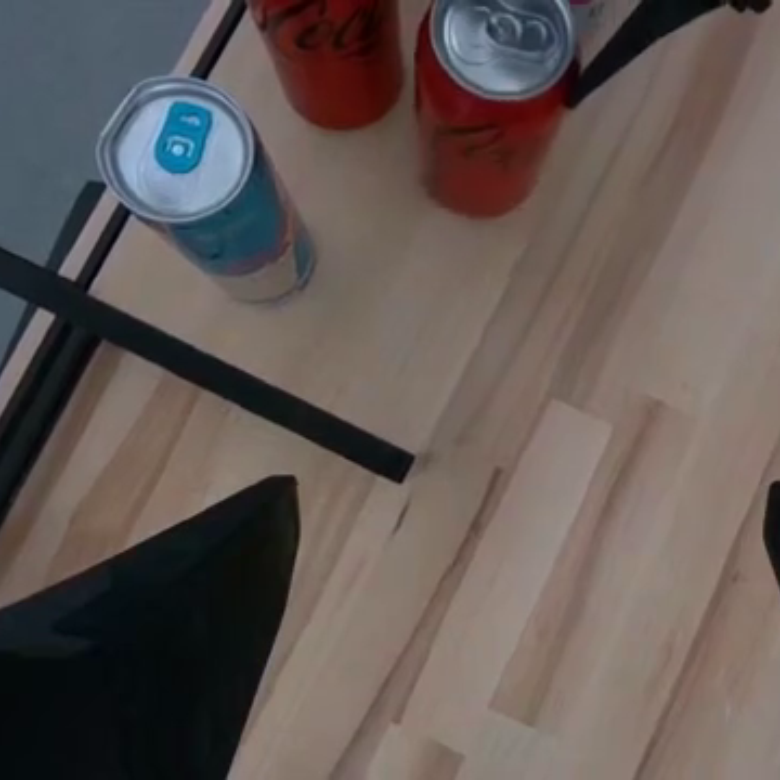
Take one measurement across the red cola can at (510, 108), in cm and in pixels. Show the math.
Physical size ≈ 6.1 cm
Opposite edges: (417, 108), (564, 108)
Size in the image = 564 - 417 = 147 px
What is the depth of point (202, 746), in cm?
7.4
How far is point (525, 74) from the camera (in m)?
0.26
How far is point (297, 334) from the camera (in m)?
0.37
